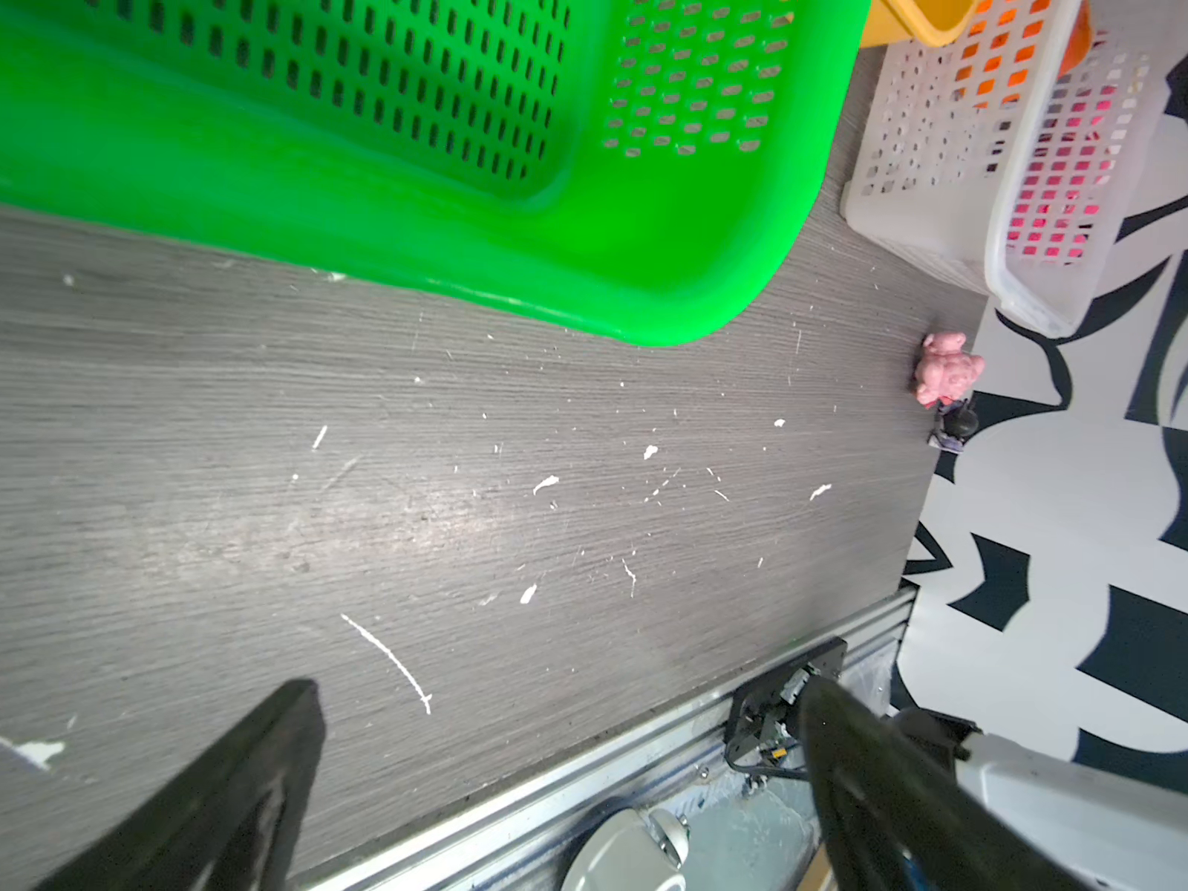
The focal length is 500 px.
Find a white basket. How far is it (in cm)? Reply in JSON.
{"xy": [988, 190], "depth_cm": 25.6}
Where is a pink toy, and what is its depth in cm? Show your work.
Location: (948, 369)
Edge pixels: (915, 369), (983, 369)
Size in the image = 983 − 915 = 68 px
Physical size ≈ 6.2 cm
Depth = focal length × physical size / size in the image = 500 × 6.2 / 68 = 45.6 cm
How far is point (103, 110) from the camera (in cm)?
6.9
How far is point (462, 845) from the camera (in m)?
0.290
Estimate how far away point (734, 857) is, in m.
0.532
